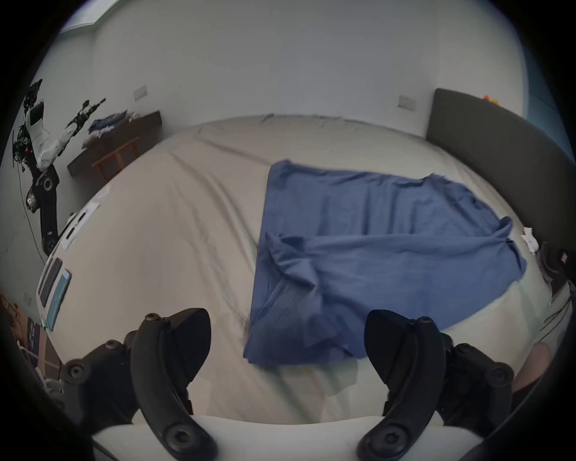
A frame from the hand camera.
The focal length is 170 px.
How far is the spot at pixel (x=390, y=305) from me, looking through this camera? -> 15.0 centimetres
From this vantage point, how far off is the spot at pixel (x=368, y=117)? -> 101.4 centimetres
I want to know how far the spot at pixel (x=409, y=172) is from the camera. -> 41.1 centimetres
Report the depth value at the spot at pixel (x=343, y=325). -> 14.3 centimetres
How far into the scene is the spot at pixel (x=381, y=230), counting from the camera? -> 24.0 centimetres
What's the camera depth reading for the spot at pixel (x=335, y=269)? -> 18.6 centimetres
Not the pixel distance, the real one: how far is the spot at pixel (x=368, y=117) from the spot at pixel (x=354, y=218)? -> 123.8 centimetres
Camera distance of the spot at pixel (x=354, y=218)? -> 25.9 centimetres
